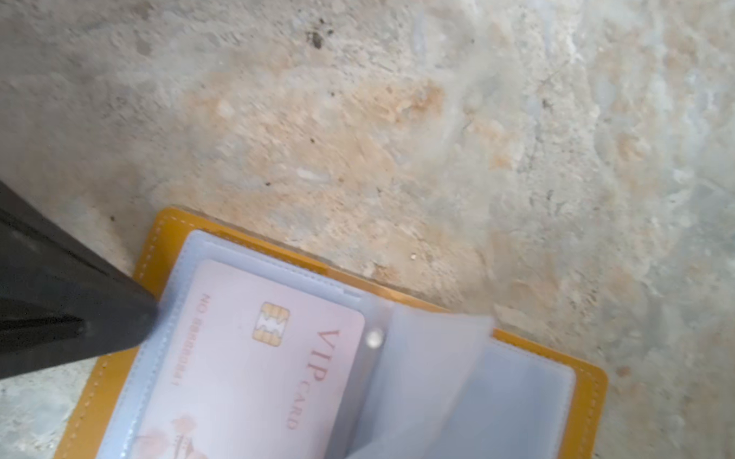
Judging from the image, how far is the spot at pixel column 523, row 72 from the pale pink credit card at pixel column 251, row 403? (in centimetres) 14.8 centimetres
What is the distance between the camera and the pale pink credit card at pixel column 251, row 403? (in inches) 4.1 inches
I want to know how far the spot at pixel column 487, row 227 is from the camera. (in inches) 5.3 inches
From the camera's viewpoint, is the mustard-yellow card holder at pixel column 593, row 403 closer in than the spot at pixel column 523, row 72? yes
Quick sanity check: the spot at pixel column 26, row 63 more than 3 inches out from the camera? yes
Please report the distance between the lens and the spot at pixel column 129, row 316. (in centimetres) 10.0 centimetres
